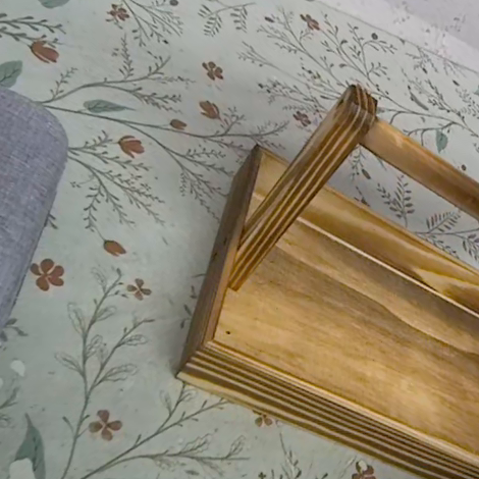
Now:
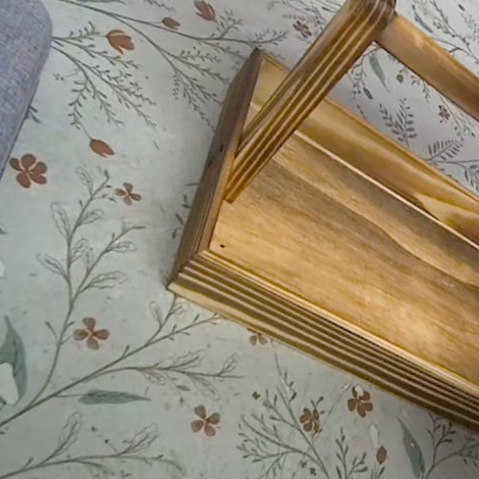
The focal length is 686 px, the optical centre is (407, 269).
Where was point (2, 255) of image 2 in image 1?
[23, 356]
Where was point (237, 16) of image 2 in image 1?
[240, 112]
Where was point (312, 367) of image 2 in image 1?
[316, 444]
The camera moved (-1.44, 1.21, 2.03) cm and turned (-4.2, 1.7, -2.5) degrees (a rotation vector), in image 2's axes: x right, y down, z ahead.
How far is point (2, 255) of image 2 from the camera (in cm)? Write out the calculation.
In image 1: (23, 356)
Lens distortion: small, but non-square pixels can throw off triangulation
Estimated depth ≈ 28.3 cm
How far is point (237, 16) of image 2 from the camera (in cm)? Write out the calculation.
In image 1: (240, 112)
Lens distortion: small, but non-square pixels can throw off triangulation
Estimated depth ≈ 44.6 cm
